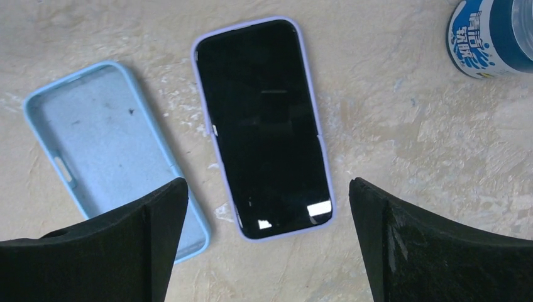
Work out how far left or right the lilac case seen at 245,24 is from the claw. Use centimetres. Left: 1.5 cm
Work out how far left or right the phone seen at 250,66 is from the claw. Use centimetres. Left: 1.2 cm
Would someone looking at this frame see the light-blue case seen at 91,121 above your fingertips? Yes
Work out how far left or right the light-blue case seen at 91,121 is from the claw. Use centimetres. Left: 12.6 cm
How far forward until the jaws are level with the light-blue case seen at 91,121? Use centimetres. 5.7 cm
